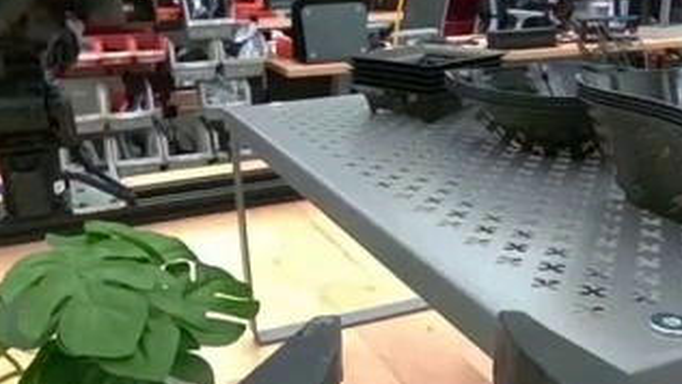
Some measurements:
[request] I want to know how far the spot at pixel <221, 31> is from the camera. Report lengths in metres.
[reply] About 2.200 meters.
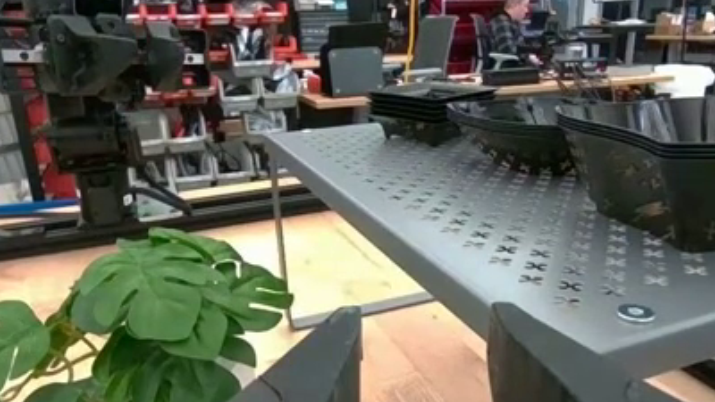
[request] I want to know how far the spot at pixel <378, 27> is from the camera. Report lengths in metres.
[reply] About 2.349 meters.
